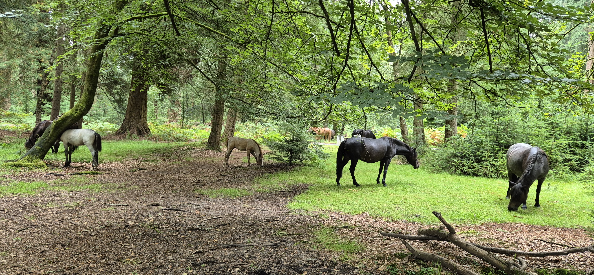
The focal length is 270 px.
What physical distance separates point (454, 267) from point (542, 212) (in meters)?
4.53

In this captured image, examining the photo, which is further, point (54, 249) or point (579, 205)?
point (579, 205)

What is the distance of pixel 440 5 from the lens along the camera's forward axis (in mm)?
4264

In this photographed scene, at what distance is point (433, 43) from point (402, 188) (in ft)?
14.7

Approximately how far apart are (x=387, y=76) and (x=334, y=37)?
9.90m

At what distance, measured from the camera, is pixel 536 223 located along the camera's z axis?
4.67 metres

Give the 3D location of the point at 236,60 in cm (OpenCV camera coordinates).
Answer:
(-147, -187, 654)

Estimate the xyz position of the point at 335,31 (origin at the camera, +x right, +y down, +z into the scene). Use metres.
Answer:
(0.58, -1.62, 4.07)

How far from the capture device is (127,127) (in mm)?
15031

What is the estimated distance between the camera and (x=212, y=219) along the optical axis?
4.26 m

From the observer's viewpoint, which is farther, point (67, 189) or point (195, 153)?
point (195, 153)

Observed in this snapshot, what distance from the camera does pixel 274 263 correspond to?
281cm

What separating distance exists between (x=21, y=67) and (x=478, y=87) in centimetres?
2319

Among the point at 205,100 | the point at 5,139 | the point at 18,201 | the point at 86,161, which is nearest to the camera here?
the point at 18,201

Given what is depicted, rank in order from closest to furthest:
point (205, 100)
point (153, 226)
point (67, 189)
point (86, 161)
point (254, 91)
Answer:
point (153, 226) → point (67, 189) → point (254, 91) → point (86, 161) → point (205, 100)

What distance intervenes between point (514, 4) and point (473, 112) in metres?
9.73

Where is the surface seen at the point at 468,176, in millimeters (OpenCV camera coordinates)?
(6319, 1422, 9817)

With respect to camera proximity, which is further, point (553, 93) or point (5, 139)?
point (5, 139)

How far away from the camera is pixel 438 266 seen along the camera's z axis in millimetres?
2681

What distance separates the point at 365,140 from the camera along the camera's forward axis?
804 cm

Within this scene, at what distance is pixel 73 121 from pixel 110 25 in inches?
135

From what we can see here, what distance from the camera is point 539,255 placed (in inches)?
101

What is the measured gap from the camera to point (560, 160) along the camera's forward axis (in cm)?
899
